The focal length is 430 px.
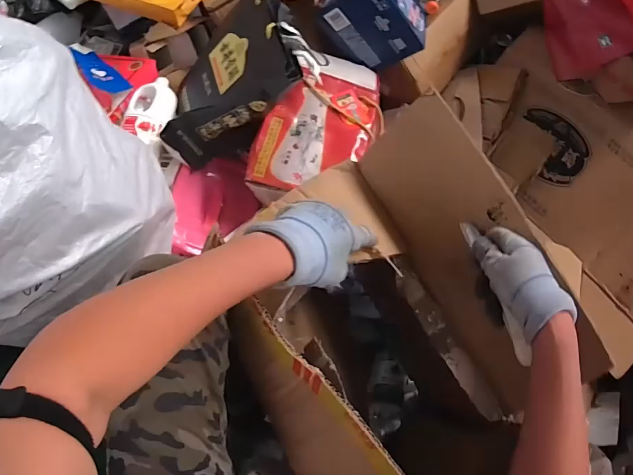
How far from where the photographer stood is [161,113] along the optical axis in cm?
104.0

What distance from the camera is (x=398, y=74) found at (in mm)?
1069

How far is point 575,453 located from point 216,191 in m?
0.938

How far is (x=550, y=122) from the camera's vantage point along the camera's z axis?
986mm

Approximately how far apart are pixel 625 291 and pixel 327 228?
0.925 meters

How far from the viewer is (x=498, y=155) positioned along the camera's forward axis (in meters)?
1.038

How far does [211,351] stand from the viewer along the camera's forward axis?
41.7cm

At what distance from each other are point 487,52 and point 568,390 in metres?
1.226

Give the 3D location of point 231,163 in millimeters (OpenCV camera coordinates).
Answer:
(-223, -194, 1106)

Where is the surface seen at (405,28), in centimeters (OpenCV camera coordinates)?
(21.0, -49.2, 91.1)

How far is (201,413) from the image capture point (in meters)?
0.400

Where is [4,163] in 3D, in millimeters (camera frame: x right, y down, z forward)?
(-367, -90, 402)

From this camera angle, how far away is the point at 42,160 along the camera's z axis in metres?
0.435

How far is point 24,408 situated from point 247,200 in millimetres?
869

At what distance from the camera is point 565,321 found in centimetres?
33.1

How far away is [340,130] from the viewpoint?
902 millimetres

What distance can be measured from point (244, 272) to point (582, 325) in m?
0.357
